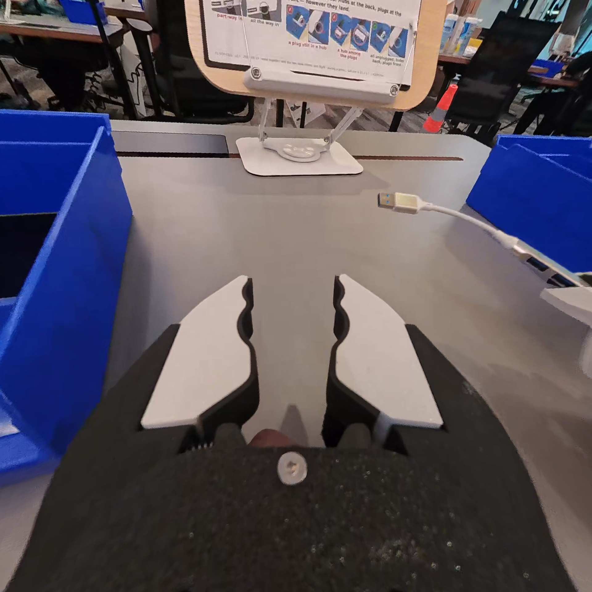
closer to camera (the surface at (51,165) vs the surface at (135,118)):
surface at (51,165)
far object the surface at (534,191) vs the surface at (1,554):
surface at (534,191)
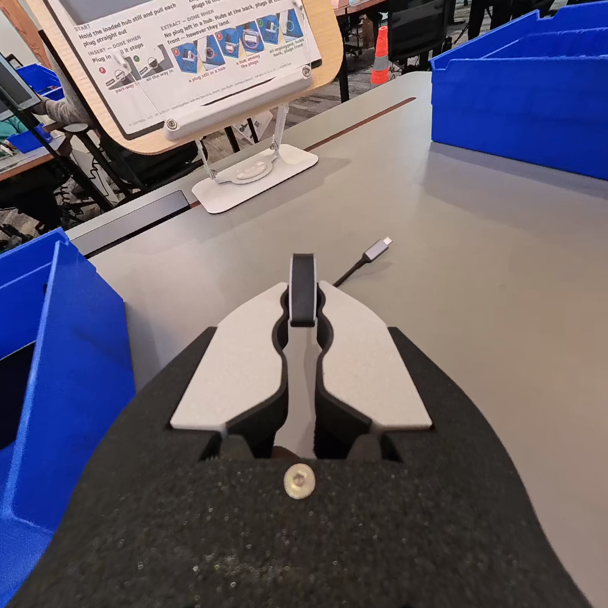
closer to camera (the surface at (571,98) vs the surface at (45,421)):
surface at (45,421)
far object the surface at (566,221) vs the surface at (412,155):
surface at (412,155)
